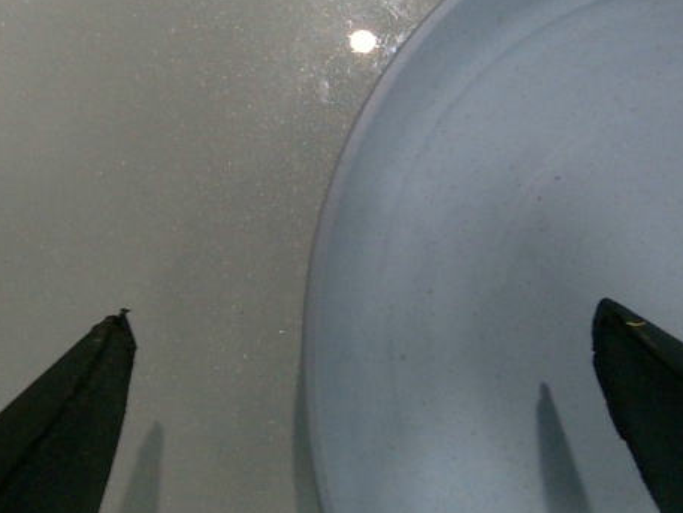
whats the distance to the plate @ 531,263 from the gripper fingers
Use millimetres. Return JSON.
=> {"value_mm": 55}
